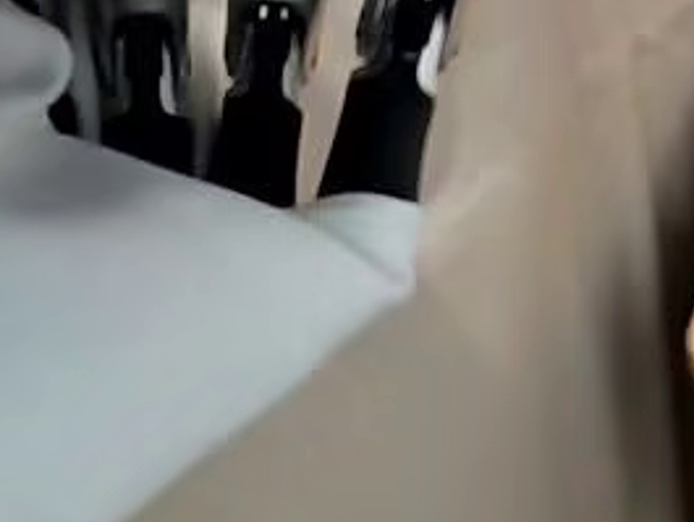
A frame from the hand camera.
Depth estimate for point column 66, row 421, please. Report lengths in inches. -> 3.9 inches
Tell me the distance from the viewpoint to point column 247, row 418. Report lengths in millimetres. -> 117 millimetres
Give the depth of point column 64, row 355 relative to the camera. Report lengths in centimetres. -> 9.8 centimetres
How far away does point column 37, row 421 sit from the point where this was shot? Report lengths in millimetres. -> 96 millimetres
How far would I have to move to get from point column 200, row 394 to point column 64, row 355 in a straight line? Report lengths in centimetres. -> 2.0 centimetres
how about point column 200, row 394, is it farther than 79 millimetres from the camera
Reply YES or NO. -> YES
